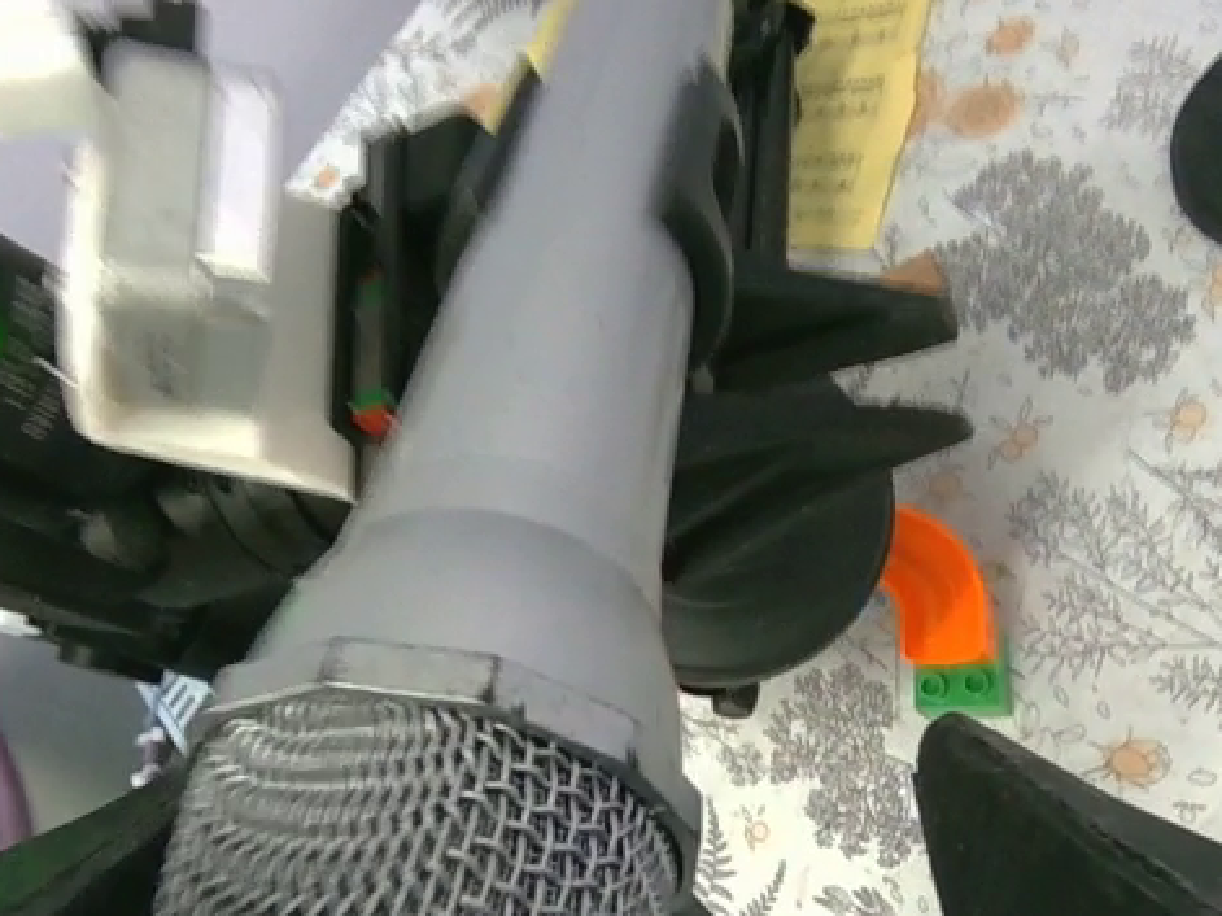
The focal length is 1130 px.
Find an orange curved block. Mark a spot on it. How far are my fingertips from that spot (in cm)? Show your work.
Where the fingertips would meet: at (614, 732), depth ≈ 14.9 cm
Orange curved block: at (943, 595), depth ≈ 42.0 cm
Forward = object depth - fingertip depth = 42.0 - 14.9 = 27.1 cm
Right of the fingertips ≈ 12.2 cm
Down from the fingertips ≈ -1.8 cm
Distance = √(forward² + right² + down²) = √(27.1² + 12.2² + (-1.8)²) = 29.8 cm
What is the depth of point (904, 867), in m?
0.428
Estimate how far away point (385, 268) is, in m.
0.208
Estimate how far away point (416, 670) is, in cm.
9.3
